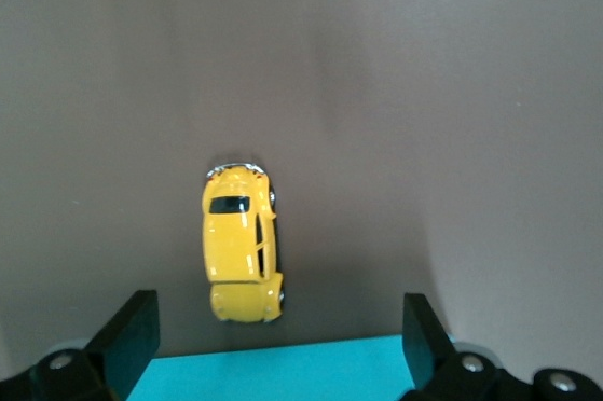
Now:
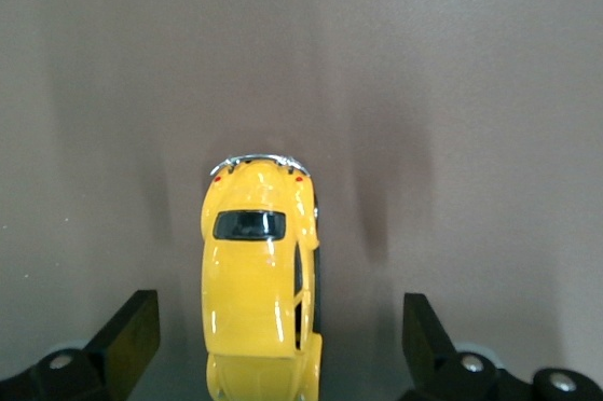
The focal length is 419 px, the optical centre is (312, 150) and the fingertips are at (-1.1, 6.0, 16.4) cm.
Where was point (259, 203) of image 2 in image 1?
[236, 192]
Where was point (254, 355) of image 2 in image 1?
[235, 277]
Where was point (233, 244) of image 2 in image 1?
[220, 216]
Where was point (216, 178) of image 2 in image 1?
[210, 178]
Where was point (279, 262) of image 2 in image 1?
[248, 226]
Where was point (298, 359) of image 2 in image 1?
[263, 284]
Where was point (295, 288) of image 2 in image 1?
[257, 240]
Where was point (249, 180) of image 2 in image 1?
[230, 178]
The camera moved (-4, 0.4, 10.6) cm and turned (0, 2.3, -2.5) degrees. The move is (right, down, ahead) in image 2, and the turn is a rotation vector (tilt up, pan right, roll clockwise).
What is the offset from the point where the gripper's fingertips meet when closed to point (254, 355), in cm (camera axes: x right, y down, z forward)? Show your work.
Same point in image 1: (235, 277)
Lens distortion: small
Corrected for the turn = (235, 277) rotated by (0, -2.3, 2.5) degrees = (212, 274)
Shift in y = 274 − 355 = -81 px
Pixels from centre = 274 − 150 = 124 px
Depth = (focal length × move down − pixels from centre × move ahead) ÷ shift = (419 × 0.4 − 124 × 10.6) ÷ (-81) = (167.6 − 1314.4) ÷ (-81) = -1146.8 ÷ (-81) = 14.2 cm
Right of the camera = (x − centre x) × depth ÷ focal length = (254 − 312) × 14.2 ÷ 419 = -2.0 cm
Down from the camera = (y − centre y) × depth ÷ focal length = (355 − 150) × 14.2 ÷ 419 = 6.9 cm
Offset = (right, down, depth) − fingertips = (-2.0, 6.9, 14.2) − (-1.1, 6.0, 16.4) = (-0.9, 0.9, -2.2) cm
Would closing now pinch that exact spot? yes
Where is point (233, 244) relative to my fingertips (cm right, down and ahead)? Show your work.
Same point in image 1: (220, 216)
Lens distortion: small
Corrected for the turn = (220, 216) rotated by (0, -2.3, 2.5) degrees = (199, 212)
Shift in x = 199 − 233 = -34 px
Pixels from centre = 199 − 312 = -113 px
Depth = (focal length × move right − pixels from centre × move ahead) ÷ shift = (419 × (-4) − (-113) × 10.6) ÷ (-34) = (-1676 − (-1197.8)) ÷ (-34) = -478.2 ÷ (-34) = 14.1 cm
Right of the camera = (x − centre x) × depth ÷ focal length = (233 − 312) × 14.1 ÷ 419 = -2.7 cm
Down from the camera = (y − centre y) × depth ÷ focal length = (244 − 150) × 14.1 ÷ 419 = 3.2 cm
Offset = (right, down, depth) − fingertips = (-2.7, 3.2, 14.1) − (-1.1, 6.0, 16.4) = (-1.6, -2.8, -2.3) cm
Would closing now pinch that exact spot? no
